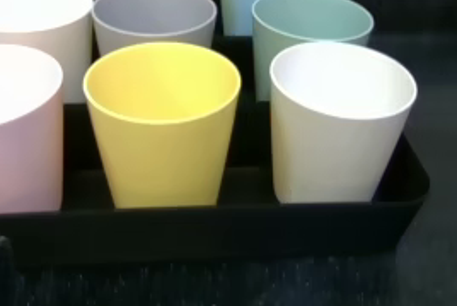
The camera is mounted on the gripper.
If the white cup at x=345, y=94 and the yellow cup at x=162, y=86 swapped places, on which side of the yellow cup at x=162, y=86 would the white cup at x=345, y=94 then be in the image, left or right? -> left
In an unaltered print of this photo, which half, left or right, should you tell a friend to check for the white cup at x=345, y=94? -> right
